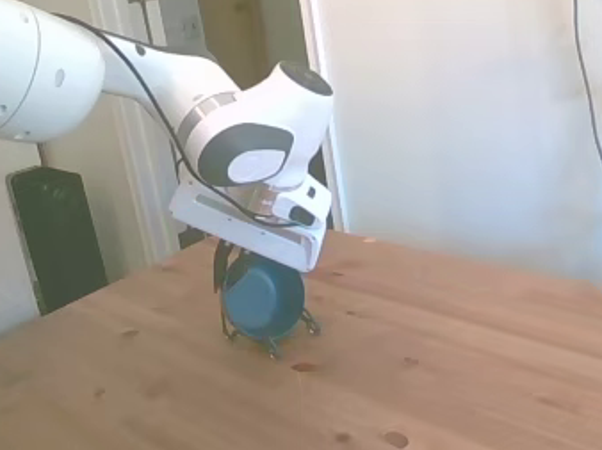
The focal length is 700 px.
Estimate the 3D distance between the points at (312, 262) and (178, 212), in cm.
17.8
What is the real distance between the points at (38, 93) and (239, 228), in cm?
39.3
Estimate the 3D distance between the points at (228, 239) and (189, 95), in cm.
22.8
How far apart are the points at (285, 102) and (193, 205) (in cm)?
21.4
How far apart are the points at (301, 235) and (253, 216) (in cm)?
6.6
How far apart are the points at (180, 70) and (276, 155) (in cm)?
14.1
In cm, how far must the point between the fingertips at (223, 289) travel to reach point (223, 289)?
1.6
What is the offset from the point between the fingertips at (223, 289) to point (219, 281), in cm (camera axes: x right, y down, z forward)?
-0.1, -1.4, -2.0
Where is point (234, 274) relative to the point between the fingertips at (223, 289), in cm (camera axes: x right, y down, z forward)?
2.0, -2.5, -2.9
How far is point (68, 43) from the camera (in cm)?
54.8
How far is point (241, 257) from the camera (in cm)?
90.7
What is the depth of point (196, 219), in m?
0.88
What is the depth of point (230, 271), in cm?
92.0
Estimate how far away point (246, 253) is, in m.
0.90
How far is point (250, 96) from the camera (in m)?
0.74
